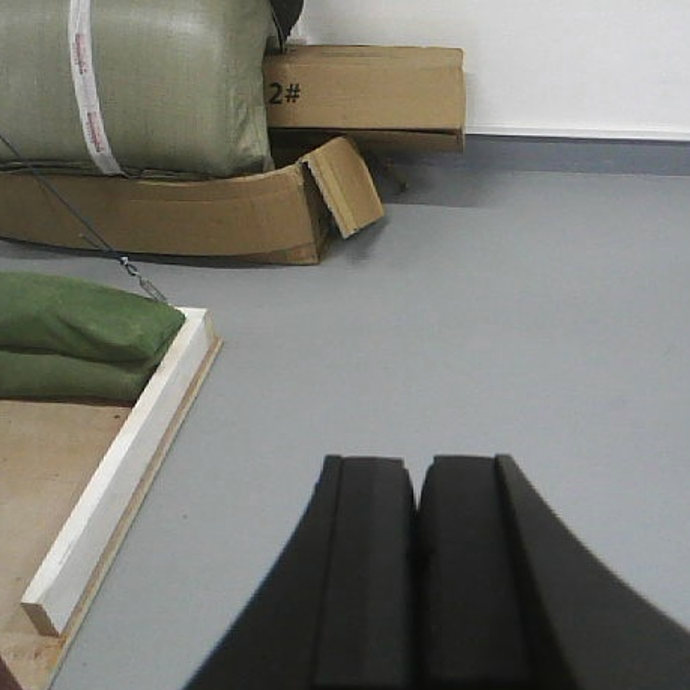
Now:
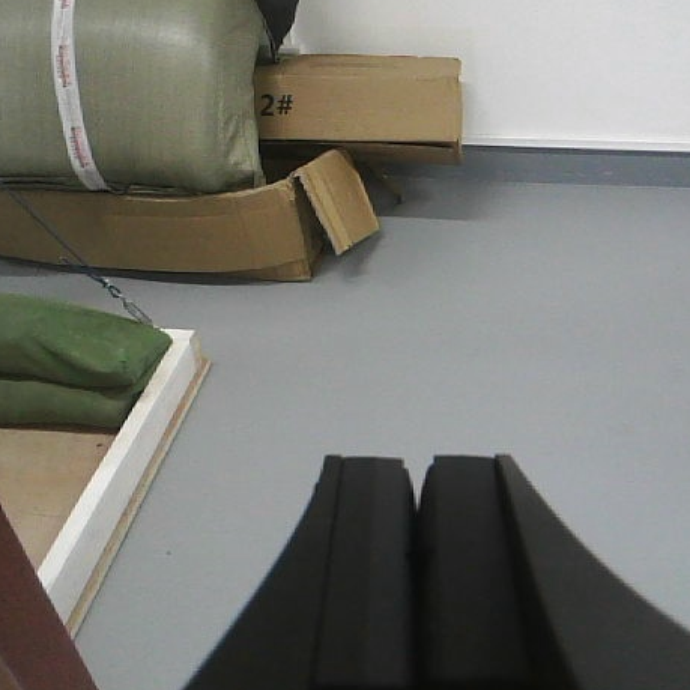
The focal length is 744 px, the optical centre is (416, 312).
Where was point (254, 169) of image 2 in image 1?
[264, 154]
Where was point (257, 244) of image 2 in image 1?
[267, 227]
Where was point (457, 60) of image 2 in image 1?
[460, 51]
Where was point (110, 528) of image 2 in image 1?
[129, 493]
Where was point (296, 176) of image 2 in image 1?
[304, 162]
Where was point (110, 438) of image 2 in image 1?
[127, 410]
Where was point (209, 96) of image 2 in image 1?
[221, 84]
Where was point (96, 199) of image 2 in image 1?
[111, 183]
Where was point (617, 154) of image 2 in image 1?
[616, 142]
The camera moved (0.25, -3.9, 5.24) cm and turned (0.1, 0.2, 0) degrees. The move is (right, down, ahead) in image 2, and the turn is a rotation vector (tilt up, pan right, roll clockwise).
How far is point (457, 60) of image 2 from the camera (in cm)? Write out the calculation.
Match in image 1: (460, 51)
Lens distortion: small
With the camera's turn undone = (460, 51) rotated by (-0.1, -0.2, 0) degrees = (457, 53)
Parallax in y = 53 - 60 = -7 px, too small to triangulate
Depth ≈ 191.1 cm
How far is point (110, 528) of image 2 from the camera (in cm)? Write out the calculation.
Match in image 1: (129, 493)
Lens distortion: small
With the camera's turn undone = (129, 493) rotated by (-0.1, -0.2, 0) degrees = (126, 495)
Parallax in y = 495 - 528 = -33 px
Pixels from centre = 495 - 312 = 183 px
Depth = (focal length · move down - pixels from centre · move ahead) / parallax = (744 · (-3.9) - 183 · 5.24) / (-33) = (-2901.6 - 958.92) / (-33) = -3860.52 / (-33) = 117.0 cm
